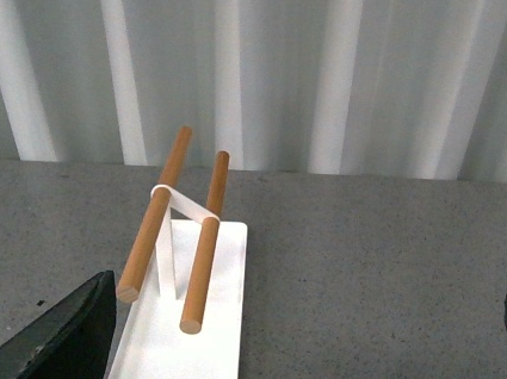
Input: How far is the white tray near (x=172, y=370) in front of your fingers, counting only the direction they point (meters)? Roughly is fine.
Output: 0.20 m
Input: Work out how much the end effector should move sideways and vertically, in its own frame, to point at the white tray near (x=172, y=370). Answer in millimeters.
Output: 88 mm left; 272 mm down
